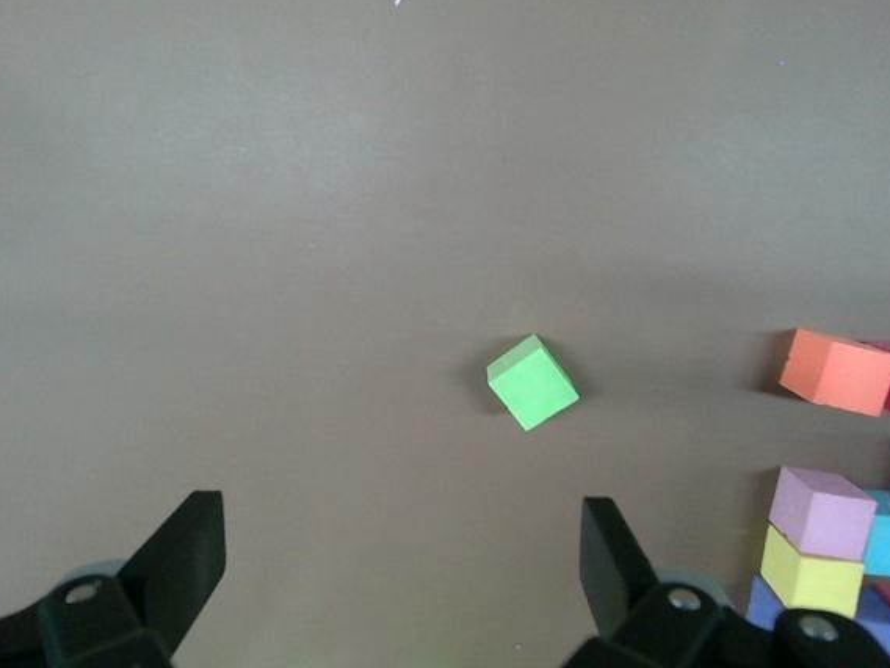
**Side of the green cube with respect to the end effector: left or right?
1. right
2. left**
1.

**Is the green cube beyond where the jaws end up after a 940 millimetres advance along their pointing direction?
1. No
2. Yes**
1.

